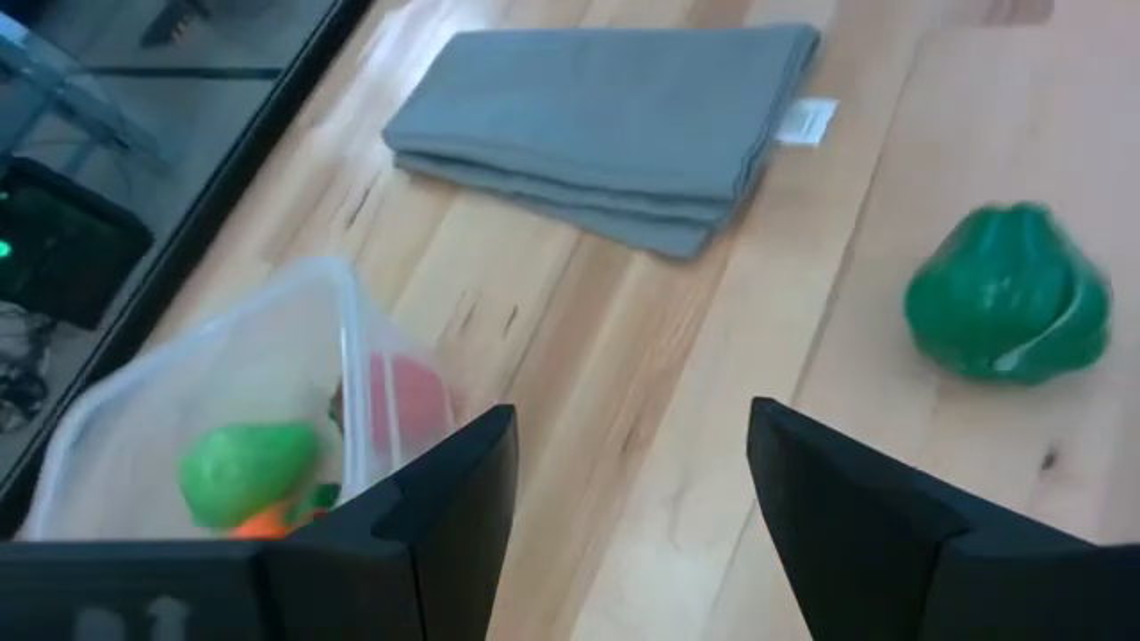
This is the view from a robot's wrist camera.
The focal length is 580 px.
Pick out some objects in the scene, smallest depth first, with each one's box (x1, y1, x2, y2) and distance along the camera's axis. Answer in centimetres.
1. light green toy vegetable: [905, 203, 1112, 385], 16.4 cm
2. red toy fruit: [370, 354, 449, 456], 23.7 cm
3. light green toy vegetable: [180, 422, 321, 529], 26.3 cm
4. clear plastic container: [21, 258, 452, 540], 26.4 cm
5. orange toy carrot: [230, 502, 292, 540], 27.3 cm
6. gray folded cloth: [383, 25, 818, 258], 27.9 cm

